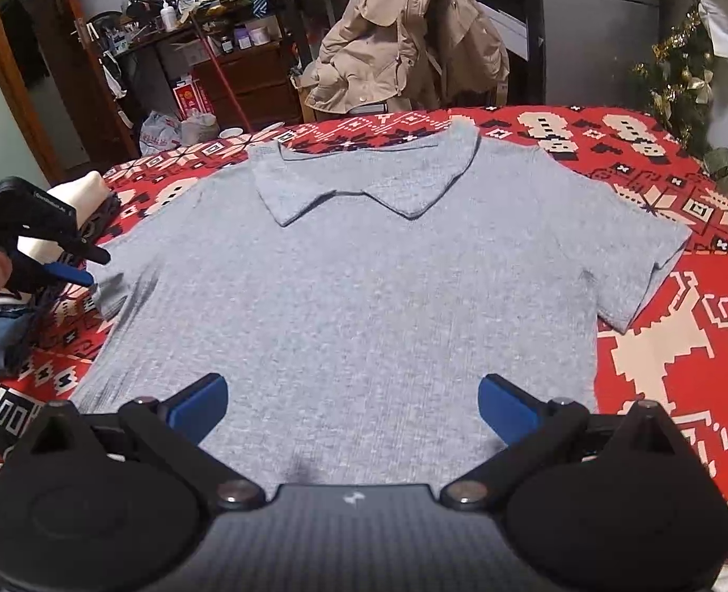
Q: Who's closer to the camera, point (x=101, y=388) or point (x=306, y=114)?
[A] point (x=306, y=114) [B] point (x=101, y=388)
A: [B] point (x=101, y=388)
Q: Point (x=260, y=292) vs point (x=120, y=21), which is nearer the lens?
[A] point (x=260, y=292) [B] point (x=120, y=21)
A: [A] point (x=260, y=292)
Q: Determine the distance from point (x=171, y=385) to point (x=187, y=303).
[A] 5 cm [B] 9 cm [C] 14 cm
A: [B] 9 cm
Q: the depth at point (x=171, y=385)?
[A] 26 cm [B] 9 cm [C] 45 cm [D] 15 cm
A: [A] 26 cm
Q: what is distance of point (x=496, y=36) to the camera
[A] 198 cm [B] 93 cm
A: [B] 93 cm
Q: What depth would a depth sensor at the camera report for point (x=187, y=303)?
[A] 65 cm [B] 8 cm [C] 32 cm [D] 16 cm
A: [C] 32 cm
